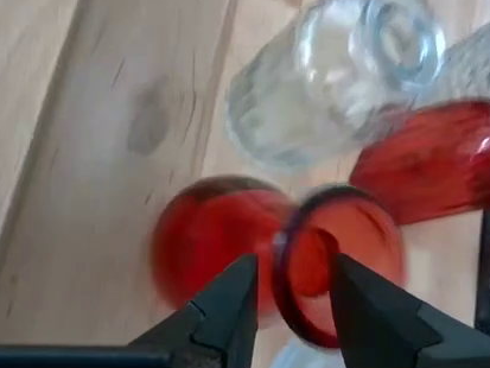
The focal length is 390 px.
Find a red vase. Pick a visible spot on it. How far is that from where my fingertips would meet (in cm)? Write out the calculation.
Where the fingertips would meet: pixel (299, 270), depth ≈ 11.0 cm
Red vase: pixel (468, 151), depth ≈ 18.3 cm
Ahead = object depth - fingertip depth = 18.3 - 11.0 = 7.3 cm
Right of the fingertips ≈ 8.8 cm
Down from the fingertips ≈ -4.4 cm
Distance = sqrt(ahead^2 + right^2 + down^2) = sqrt(7.3^2 + 8.8^2 + (-4.4)^2) = 12.3 cm
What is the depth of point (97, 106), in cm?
17.4
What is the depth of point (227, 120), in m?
0.20
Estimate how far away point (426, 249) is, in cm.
26.1
